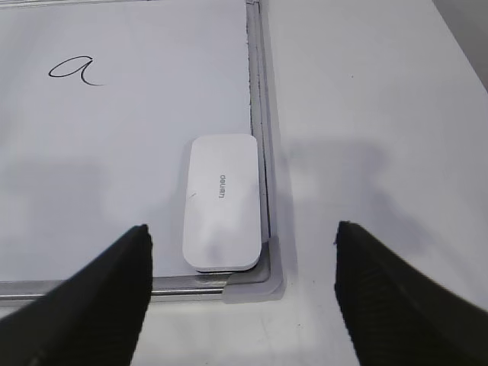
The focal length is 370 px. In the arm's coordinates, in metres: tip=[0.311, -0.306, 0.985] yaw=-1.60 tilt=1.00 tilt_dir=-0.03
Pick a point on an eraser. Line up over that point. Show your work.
Eraser: pixel (222, 201)
Going straight down, the gripper lands at: (238, 340)
Error right in the picture: about -0.013 m
Error up in the picture: about 0.102 m
Picture right, in the arm's axes = (cos(yaw), sin(yaw)) = (cos(-1.60), sin(-1.60)) = (-0.029, -1.000)
Picture up, in the arm's axes = (-sin(yaw), cos(yaw)) = (1.000, -0.029)
Move = error right * picture right + error up * picture up = -0.013 * (-0.029, -1.000) + 0.102 * (1.000, -0.029) = (0.102, 0.010) m
Goal = tip + move = (0.311, -0.306) + (0.102, 0.010) = (0.413, -0.296) m
Length of the move = sqrt(0.102^2 + 0.010^2) = 0.102 m
Lined up before moving (within 0.02 m)? 0.102 >= 0.02, so no
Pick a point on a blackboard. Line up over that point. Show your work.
Blackboard: pixel (115, 146)
Going straight down, the gripper lands at: (238, 340)
Error right in the picture: about -0.125 m
Error up in the picture: about 0.186 m
Picture right, in the arm's axes = (cos(yaw), sin(yaw)) = (cos(-1.60), sin(-1.60)) = (-0.029, -1.000)
Picture up, in the arm's axes = (-sin(yaw), cos(yaw)) = (1.000, -0.029)
Move = error right * picture right + error up * picture up = -0.125 * (-0.029, -1.000) + 0.186 * (1.000, -0.029) = (0.190, 0.120) m
Goal = tip + move = (0.311, -0.306) + (0.190, 0.120) = (0.501, -0.186) m
Length of the move = sqrt(0.190^2 + 0.120^2) = 0.225 m
Lined up before moving (within 0.02 m)? 0.225 >= 0.02, so no
